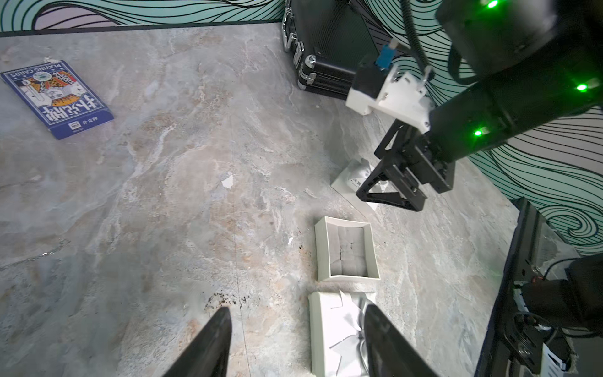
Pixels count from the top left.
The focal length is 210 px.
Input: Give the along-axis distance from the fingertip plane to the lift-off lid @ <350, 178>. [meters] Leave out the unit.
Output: 0.247
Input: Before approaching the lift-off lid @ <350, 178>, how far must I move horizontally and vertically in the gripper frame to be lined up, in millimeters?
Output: 84 to the right, 45 down
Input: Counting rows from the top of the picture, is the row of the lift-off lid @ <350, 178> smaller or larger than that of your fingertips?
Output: smaller
